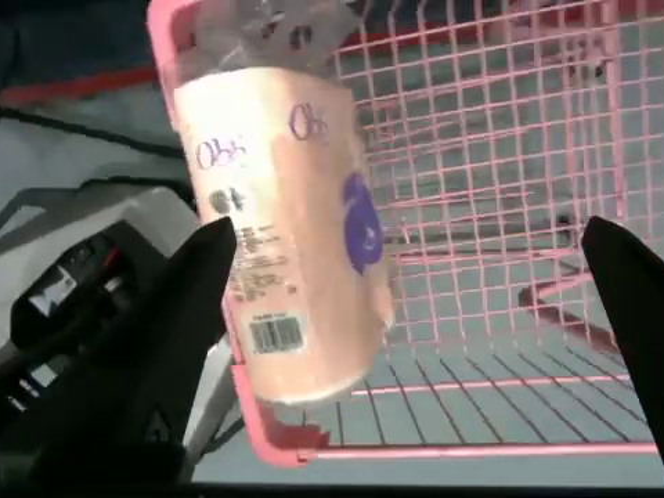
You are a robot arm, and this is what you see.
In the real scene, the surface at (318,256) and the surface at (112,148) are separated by 828 millimetres, point to point.
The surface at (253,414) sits 340 millimetres from the camera.
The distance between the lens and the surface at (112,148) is 960 millimetres.
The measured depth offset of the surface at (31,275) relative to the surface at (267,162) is 568 millimetres.
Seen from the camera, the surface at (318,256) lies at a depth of 287 millimetres.
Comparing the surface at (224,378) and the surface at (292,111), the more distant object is the surface at (224,378).
